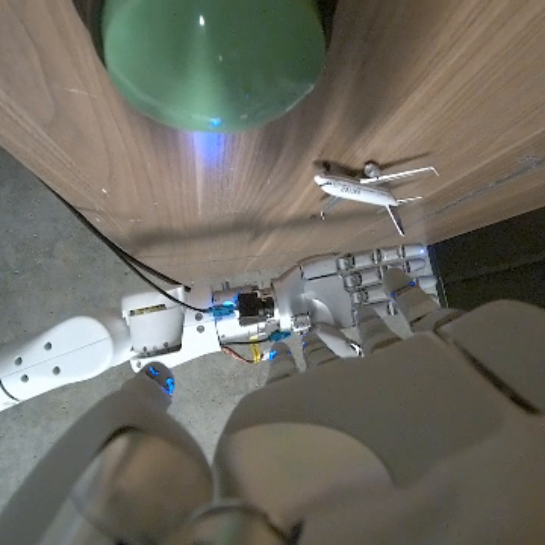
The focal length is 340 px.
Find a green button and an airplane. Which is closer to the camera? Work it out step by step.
Green button: at (215, 62), depth: about 10.0 cm
Airplane: at (348, 186), depth: about 28.9 cm
Compare the depths: 10.0 < 28.9
Answer: green button
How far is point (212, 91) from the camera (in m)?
0.108
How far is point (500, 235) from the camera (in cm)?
72.8
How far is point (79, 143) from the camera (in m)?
0.198
